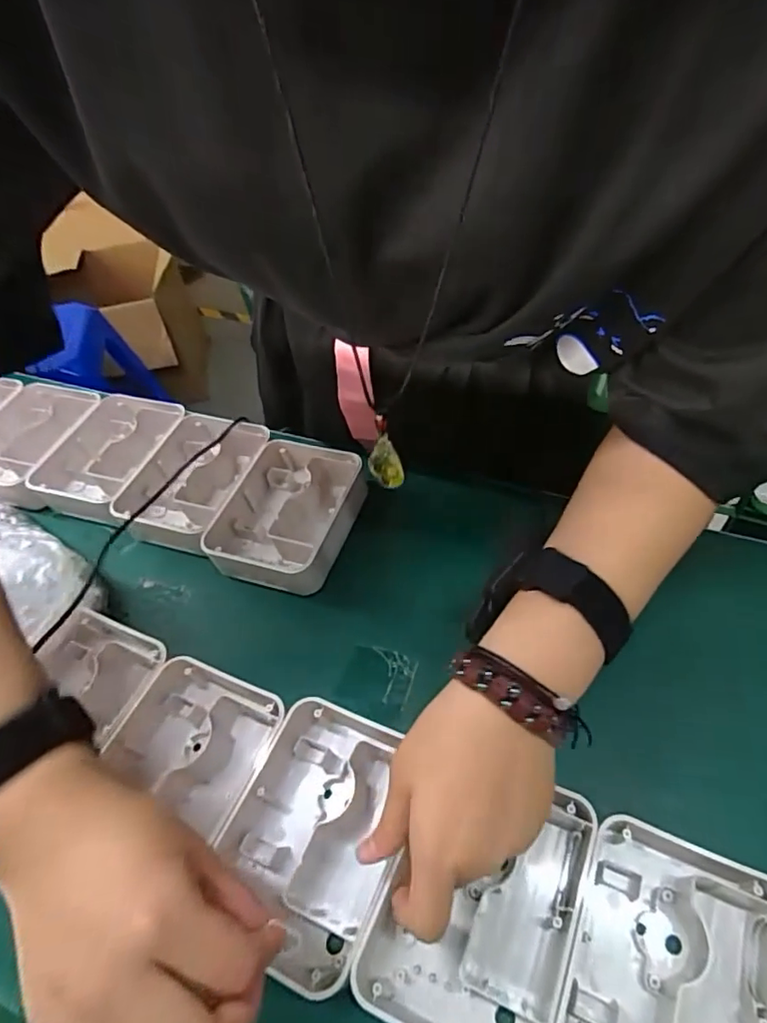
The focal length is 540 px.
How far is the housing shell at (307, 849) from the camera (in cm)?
32.3
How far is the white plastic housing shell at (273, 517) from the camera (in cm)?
47.3
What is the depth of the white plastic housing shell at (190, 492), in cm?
50.2
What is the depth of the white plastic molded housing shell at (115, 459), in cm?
52.8
